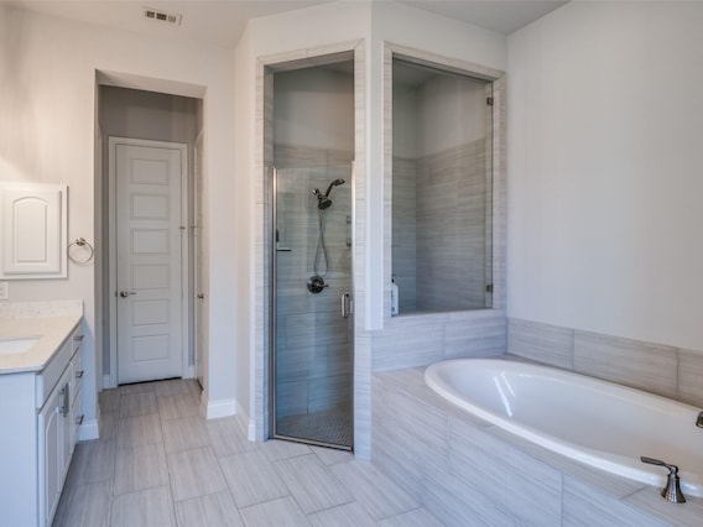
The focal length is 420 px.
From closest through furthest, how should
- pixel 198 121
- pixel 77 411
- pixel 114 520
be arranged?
pixel 114 520, pixel 77 411, pixel 198 121

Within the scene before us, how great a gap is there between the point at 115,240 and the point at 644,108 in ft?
13.3

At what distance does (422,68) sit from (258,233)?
5.09ft

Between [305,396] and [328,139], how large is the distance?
195 cm

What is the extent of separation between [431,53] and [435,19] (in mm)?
221

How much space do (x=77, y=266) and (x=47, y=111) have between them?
101 cm

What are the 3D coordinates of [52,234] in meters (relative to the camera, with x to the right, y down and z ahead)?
(-1.93, -0.19, 2.64)

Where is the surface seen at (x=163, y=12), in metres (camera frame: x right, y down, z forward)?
(-1.21, -1.61, 2.66)

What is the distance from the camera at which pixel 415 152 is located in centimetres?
307

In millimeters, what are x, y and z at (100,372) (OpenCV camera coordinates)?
(-2090, 912, 3428)

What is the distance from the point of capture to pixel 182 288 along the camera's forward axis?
404cm

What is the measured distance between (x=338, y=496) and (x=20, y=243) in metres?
2.43

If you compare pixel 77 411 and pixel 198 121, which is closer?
pixel 77 411

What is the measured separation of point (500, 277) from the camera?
305cm

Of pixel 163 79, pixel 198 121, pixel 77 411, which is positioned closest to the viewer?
pixel 77 411

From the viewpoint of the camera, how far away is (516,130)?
9.74 ft

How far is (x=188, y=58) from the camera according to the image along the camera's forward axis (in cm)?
305

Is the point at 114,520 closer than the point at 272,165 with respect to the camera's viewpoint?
Yes

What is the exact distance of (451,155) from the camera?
10.6ft

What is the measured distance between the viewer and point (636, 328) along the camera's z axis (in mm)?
2301

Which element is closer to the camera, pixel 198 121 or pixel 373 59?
pixel 373 59

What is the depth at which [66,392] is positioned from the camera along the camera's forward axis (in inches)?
81.8

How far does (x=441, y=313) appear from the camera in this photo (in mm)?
2838
